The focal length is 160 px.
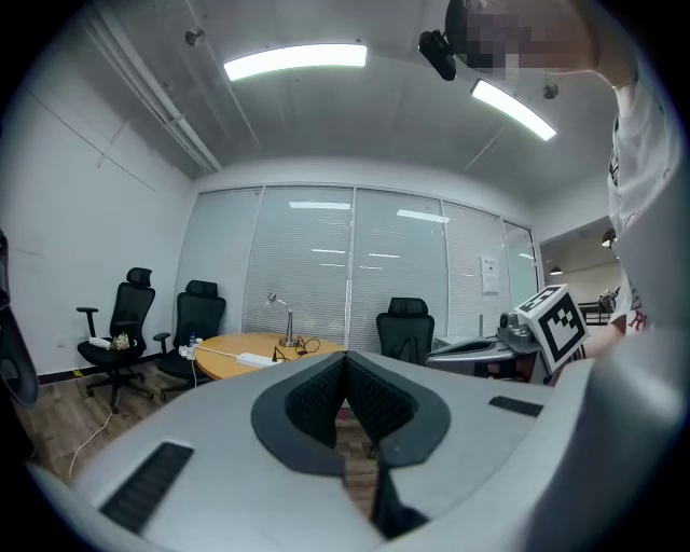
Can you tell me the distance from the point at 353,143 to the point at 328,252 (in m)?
1.582

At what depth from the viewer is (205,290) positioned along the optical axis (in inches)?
55.30

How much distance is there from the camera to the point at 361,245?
164.4 cm

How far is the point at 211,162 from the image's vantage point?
1.571 metres

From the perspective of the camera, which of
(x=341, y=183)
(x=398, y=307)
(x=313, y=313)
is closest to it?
(x=398, y=307)

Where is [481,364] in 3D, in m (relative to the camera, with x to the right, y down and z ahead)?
(0.143, 0.097, 0.126)

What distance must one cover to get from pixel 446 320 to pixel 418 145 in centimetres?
239.4

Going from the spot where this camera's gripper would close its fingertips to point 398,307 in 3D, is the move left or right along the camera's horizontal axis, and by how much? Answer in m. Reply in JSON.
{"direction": "right", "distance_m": 0.460}

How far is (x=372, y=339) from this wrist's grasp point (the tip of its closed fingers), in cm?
154.0

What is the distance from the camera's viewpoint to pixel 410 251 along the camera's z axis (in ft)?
5.412

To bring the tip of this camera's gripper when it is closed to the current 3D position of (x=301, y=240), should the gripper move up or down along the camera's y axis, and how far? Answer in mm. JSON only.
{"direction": "up", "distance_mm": 383}

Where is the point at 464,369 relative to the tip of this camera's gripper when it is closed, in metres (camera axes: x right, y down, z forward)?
(0.121, 0.051, 0.026)

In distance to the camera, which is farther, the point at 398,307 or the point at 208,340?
the point at 398,307

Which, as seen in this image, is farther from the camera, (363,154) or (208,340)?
(363,154)

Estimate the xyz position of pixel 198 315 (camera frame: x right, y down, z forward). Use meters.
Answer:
(-1.469, 0.435, 1.297)

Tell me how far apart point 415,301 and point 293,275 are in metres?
1.180

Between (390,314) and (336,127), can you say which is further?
(336,127)

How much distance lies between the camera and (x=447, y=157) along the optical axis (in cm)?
185.8

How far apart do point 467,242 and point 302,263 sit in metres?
1.952

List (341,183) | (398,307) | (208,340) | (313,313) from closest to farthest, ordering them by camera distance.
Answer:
1. (208,340)
2. (398,307)
3. (313,313)
4. (341,183)

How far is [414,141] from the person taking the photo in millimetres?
1877

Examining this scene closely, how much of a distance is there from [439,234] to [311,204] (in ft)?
4.924

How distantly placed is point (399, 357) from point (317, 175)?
2.075 meters

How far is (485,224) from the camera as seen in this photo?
1.748 metres

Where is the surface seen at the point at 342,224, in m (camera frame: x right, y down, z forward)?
(-0.018, -0.506, 1.676)

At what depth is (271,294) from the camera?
1.179m

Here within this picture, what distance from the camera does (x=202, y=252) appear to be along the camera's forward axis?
1604 mm
